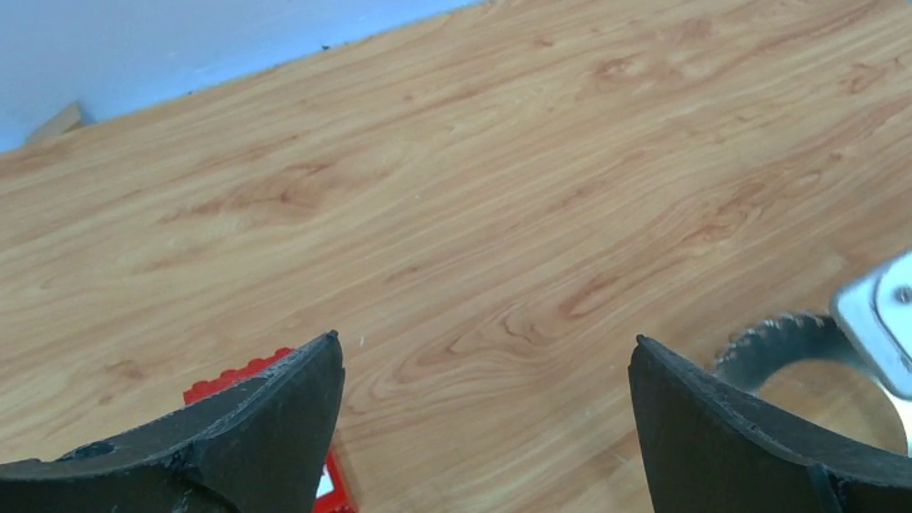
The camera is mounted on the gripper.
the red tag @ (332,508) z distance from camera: 11.1 inches
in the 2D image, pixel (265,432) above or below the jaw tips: below
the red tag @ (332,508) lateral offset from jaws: 3.2 inches left
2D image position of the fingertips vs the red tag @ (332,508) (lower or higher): higher
